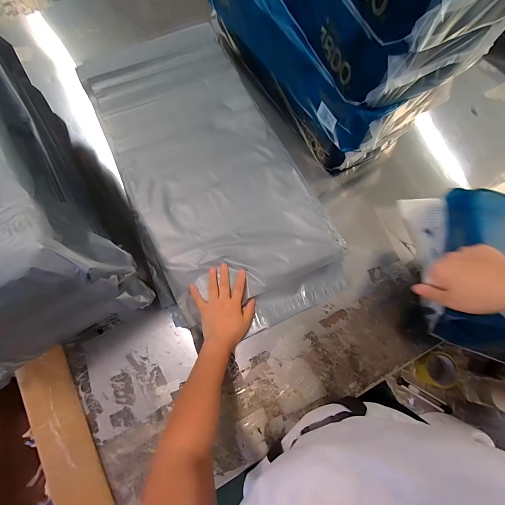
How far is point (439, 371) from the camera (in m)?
0.77
